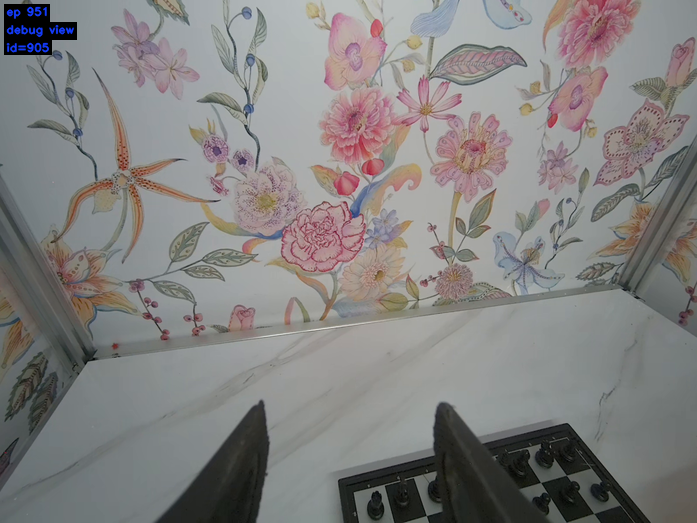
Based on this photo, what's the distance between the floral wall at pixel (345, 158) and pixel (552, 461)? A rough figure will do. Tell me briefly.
About 19 inches.
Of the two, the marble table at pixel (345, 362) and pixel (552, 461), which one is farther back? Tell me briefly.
The marble table at pixel (345, 362) sits farther back.
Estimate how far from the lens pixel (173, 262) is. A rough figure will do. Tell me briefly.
It's roughly 20 inches from the lens.
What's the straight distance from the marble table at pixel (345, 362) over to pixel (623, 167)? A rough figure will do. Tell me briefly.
Close to 26 inches.
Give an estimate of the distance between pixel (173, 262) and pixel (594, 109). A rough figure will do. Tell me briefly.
approx 31 inches
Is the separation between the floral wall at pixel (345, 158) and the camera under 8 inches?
no
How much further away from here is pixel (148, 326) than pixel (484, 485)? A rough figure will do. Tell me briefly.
19 inches.
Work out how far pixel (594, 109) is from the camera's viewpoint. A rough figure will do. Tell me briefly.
That's 20 inches.
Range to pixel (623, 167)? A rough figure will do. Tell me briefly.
Roughly 23 inches from the viewpoint.
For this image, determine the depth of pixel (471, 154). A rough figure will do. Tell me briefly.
21 inches, roughly.
